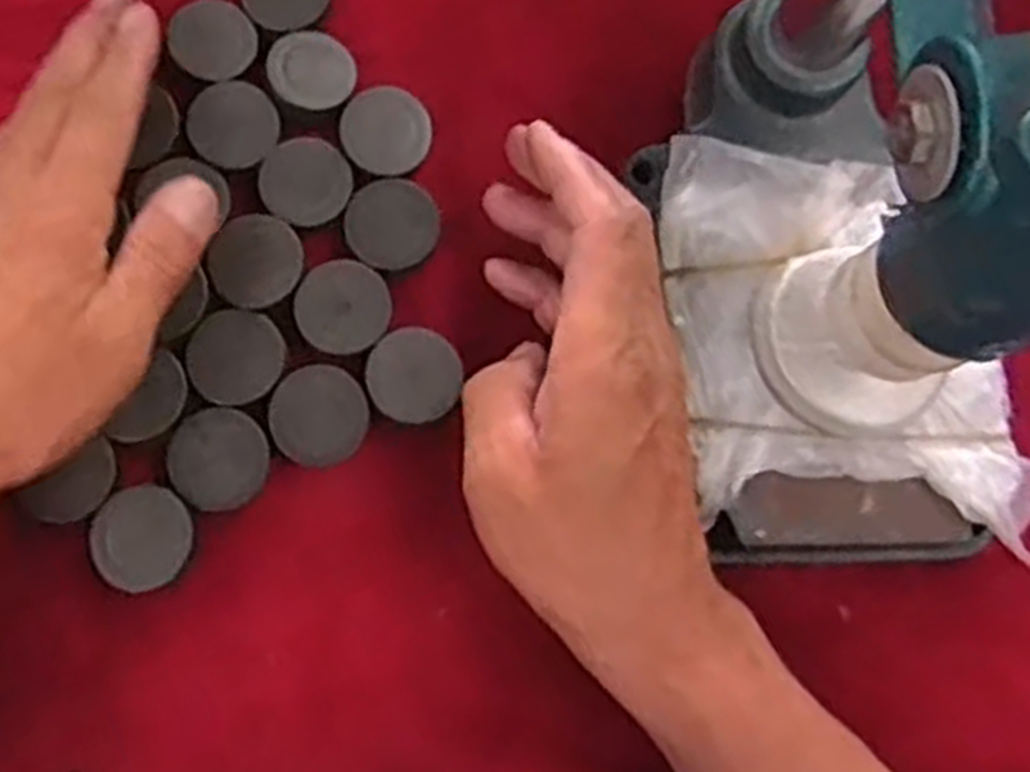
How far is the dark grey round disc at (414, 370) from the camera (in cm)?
37.8
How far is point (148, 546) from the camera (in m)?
0.360
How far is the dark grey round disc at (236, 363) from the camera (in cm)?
37.5
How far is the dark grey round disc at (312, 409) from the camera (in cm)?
37.5
